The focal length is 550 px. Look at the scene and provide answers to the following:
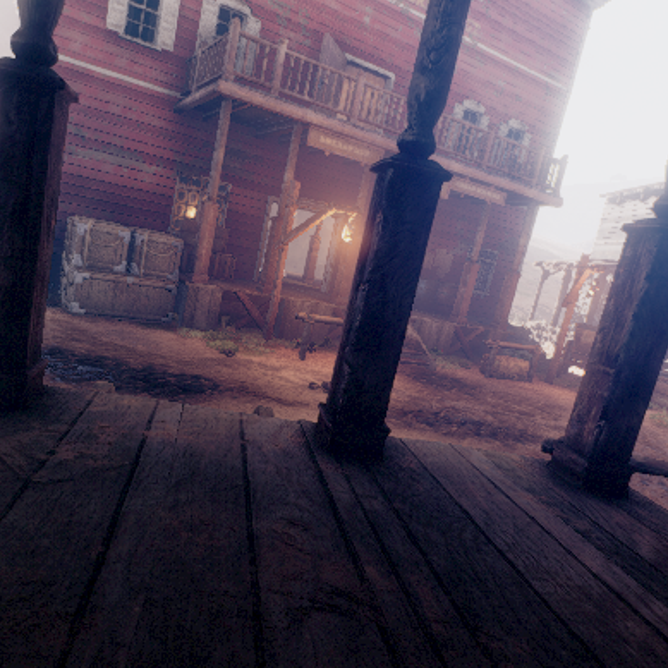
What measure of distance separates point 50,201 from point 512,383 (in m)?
12.2

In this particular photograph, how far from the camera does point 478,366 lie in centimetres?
1505

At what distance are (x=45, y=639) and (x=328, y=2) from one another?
16079mm

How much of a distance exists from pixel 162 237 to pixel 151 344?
9.03 feet

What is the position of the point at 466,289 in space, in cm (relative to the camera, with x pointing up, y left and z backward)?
(118, -354, -1544)

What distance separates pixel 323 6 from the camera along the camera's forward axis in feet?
47.3

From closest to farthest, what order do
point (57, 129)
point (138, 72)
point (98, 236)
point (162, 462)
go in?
point (162, 462) < point (57, 129) < point (98, 236) < point (138, 72)

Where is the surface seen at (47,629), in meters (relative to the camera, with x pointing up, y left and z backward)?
(-0.76, 0.74, -1.33)

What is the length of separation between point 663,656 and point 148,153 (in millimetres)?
13457

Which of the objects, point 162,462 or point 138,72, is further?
point 138,72

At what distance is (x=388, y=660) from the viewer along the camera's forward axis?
154 centimetres

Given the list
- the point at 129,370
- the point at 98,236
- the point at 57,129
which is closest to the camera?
the point at 57,129

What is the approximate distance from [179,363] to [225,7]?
943cm

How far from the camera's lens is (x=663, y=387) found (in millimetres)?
14958

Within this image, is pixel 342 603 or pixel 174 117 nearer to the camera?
pixel 342 603

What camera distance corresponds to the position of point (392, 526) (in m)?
2.41

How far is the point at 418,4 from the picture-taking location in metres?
15.8

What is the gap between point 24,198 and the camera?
8.52ft

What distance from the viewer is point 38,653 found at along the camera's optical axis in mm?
1249

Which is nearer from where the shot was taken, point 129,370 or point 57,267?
point 129,370

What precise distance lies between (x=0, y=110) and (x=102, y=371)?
5.07 m

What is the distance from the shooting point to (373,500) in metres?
2.63

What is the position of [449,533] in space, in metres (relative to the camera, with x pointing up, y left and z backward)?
(-0.90, -0.51, -2.48)
